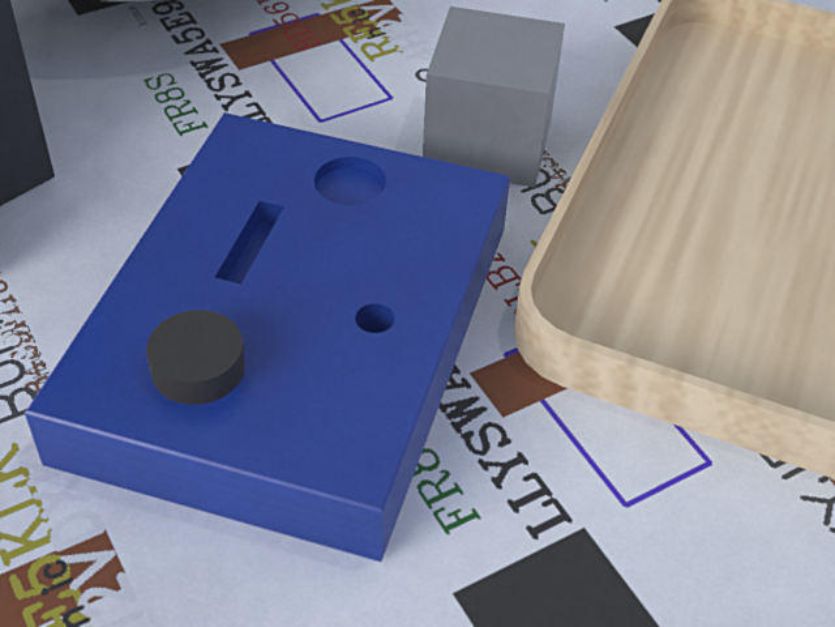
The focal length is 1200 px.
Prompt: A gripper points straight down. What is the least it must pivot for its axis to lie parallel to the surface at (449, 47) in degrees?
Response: ~90 deg

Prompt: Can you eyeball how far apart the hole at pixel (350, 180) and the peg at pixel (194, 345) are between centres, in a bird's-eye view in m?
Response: ~0.070 m

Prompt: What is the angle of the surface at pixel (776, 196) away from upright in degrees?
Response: ~90 deg

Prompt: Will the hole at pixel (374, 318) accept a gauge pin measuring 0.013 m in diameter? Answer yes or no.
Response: no

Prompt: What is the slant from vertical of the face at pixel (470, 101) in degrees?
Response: ~0 deg

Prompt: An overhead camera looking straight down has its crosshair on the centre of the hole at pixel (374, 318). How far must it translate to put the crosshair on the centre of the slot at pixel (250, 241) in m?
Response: ~0.039 m

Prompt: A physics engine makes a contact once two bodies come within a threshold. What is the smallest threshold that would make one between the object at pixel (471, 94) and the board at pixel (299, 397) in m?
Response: ~0.017 m

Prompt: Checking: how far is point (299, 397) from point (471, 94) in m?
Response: ~0.105 m

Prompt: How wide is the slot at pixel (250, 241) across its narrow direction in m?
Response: ~0.007 m

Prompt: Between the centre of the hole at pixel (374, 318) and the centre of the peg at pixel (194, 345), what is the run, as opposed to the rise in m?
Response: ~0.042 m

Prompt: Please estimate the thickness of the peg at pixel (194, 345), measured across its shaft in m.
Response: ~0.021 m

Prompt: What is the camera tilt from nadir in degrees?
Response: ~42 deg

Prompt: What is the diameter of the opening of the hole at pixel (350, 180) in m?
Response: ~0.019 m

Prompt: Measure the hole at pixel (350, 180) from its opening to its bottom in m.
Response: ~0.004 m

